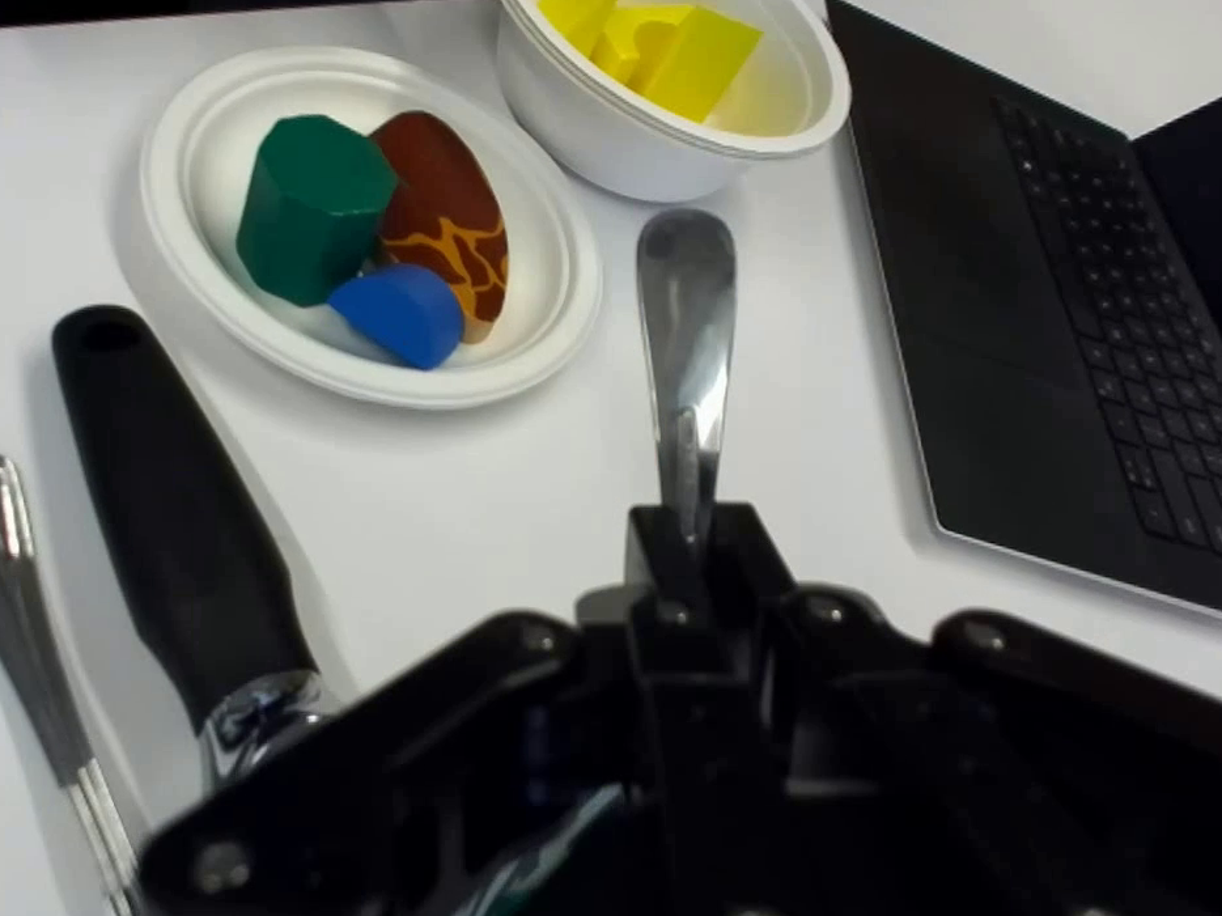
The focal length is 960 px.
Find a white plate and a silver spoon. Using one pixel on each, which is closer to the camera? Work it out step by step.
White plate: at (353, 85), depth ~ 34.2 cm
Silver spoon: at (684, 253), depth ~ 17.8 cm
Depths: 17.8 < 34.2
Answer: silver spoon
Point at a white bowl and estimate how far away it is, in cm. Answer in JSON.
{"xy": [661, 157], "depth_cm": 34.9}
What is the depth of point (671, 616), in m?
0.126
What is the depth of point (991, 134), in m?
0.532
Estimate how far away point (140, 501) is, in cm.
22.3
